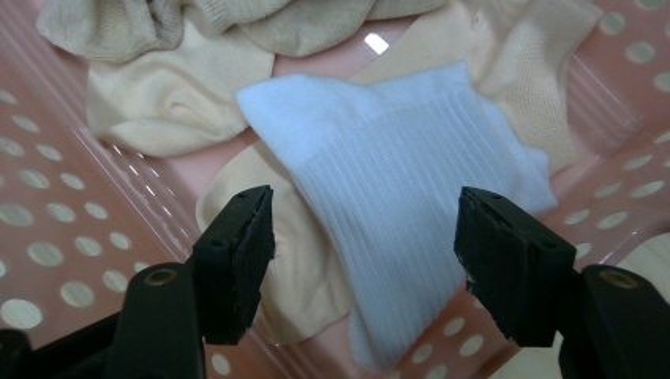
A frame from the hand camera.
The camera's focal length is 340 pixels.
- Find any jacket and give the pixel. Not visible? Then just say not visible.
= not visible
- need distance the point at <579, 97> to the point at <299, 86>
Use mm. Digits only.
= 118
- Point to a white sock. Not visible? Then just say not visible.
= <395, 206>
